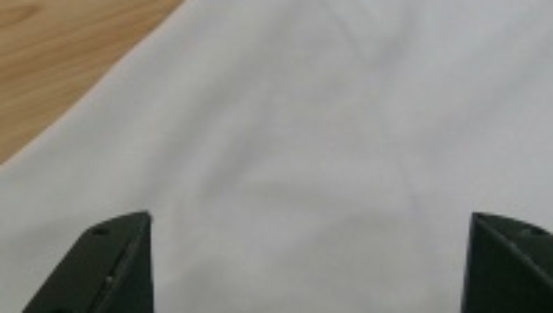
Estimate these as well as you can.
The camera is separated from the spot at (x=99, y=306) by 0.070 m.
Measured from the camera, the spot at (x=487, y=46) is 0.154 m away.
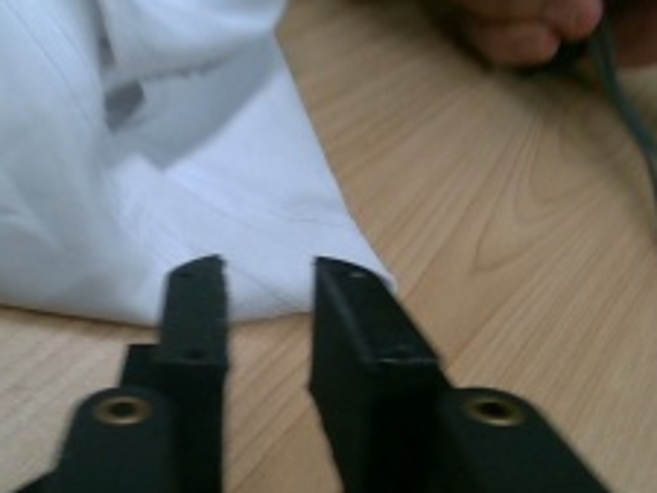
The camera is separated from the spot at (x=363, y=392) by 0.077 m.
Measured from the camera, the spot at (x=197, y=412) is 0.073 m away.
